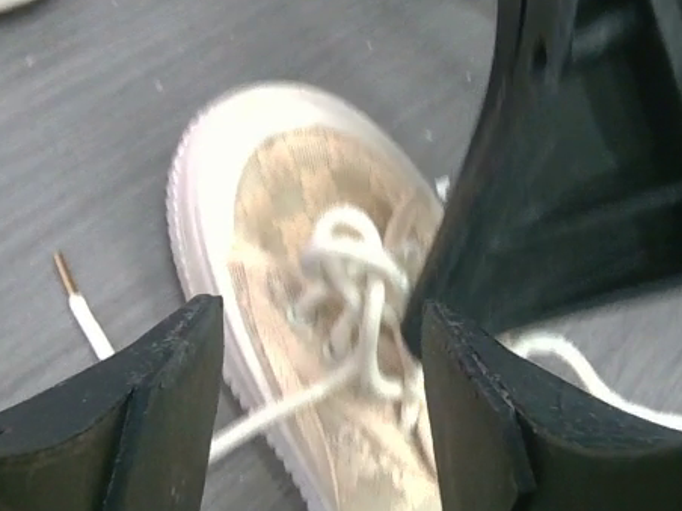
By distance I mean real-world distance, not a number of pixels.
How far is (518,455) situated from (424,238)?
0.147m

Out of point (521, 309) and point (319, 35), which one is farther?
point (319, 35)

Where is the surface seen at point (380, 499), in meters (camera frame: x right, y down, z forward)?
(0.010, 0.064, 0.173)

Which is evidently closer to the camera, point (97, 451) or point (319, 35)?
point (97, 451)

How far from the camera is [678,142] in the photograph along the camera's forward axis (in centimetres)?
14.0

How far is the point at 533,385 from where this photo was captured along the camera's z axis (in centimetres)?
9.4

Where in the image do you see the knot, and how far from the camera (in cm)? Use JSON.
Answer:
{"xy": [350, 264], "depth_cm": 19.6}

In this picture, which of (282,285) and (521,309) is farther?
(282,285)

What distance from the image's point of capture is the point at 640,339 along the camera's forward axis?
279 mm

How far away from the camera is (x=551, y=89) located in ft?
0.446

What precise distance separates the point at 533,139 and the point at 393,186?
8.7 centimetres

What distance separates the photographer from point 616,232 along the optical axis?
0.156 meters

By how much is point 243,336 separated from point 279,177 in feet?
0.184

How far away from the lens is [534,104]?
13.8 cm

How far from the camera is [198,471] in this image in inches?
4.93

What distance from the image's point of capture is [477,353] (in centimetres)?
10.8

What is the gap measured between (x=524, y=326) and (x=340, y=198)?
0.088 m

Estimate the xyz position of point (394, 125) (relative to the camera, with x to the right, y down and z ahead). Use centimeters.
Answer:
(2.4, -5.9, 29.7)
